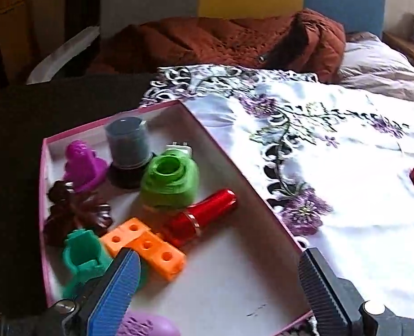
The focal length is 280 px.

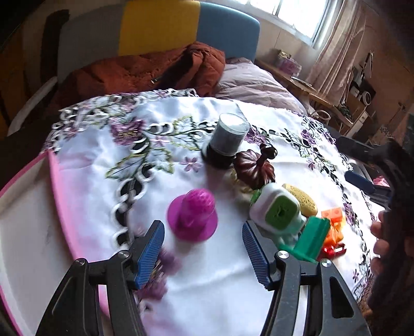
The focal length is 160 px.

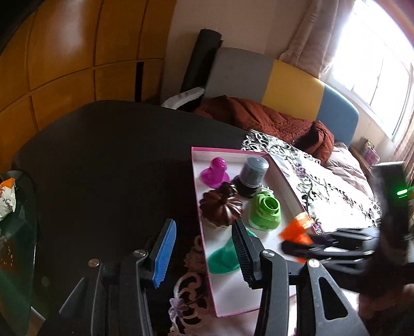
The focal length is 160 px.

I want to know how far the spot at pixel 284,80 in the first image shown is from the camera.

about 19.9 inches

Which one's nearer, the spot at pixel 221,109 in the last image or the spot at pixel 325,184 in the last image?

the spot at pixel 325,184 in the last image

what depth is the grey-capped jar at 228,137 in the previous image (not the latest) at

about 7.7 inches

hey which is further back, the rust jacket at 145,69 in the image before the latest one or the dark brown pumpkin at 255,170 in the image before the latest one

the rust jacket

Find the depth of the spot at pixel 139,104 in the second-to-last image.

about 11.1 inches

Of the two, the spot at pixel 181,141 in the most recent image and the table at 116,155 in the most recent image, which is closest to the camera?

the table at 116,155 in the most recent image

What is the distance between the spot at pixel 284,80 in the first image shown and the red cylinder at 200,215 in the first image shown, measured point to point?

about 15.0 inches

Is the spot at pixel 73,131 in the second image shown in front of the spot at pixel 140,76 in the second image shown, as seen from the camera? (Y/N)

Y

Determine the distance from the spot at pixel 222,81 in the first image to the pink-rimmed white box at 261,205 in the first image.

about 11.8 inches

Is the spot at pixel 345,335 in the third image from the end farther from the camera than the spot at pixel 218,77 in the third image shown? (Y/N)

N

